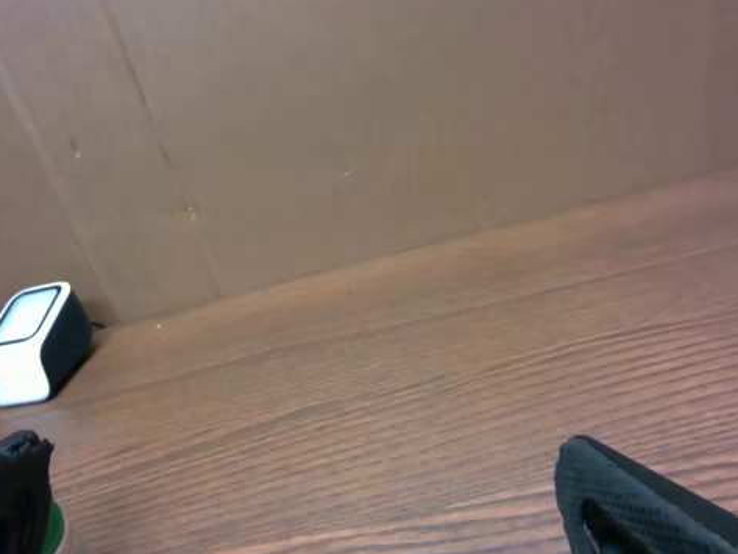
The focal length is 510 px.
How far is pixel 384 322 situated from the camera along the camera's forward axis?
19.45 inches

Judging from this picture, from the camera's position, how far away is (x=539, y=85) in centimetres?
56.8

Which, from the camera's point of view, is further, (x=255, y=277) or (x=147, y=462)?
(x=255, y=277)

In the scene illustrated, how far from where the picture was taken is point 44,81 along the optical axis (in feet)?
1.682

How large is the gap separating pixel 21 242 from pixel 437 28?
550 millimetres

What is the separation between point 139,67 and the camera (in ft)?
1.699

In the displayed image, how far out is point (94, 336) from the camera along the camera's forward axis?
624 millimetres

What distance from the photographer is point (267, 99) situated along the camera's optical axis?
1.790 feet

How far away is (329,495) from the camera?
1.056ft

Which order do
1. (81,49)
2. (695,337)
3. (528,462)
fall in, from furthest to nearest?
(81,49) > (695,337) > (528,462)

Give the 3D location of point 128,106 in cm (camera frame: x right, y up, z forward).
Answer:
(-26.6, 18.9, 53.3)

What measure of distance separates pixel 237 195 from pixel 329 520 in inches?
15.55

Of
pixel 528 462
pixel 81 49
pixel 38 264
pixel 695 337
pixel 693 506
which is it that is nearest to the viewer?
pixel 693 506

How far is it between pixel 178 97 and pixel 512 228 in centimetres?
41.0

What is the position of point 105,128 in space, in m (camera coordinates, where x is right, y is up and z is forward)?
(-0.297, 0.168, 0.540)

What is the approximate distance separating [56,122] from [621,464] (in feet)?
2.058

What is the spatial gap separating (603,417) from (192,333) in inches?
16.60

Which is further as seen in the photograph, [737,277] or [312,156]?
[312,156]

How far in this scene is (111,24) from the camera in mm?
497

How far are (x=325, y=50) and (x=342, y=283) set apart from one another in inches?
10.02

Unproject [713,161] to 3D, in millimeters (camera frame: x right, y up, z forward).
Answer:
(397, 134, 627)

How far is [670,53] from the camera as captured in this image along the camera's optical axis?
56.9 centimetres
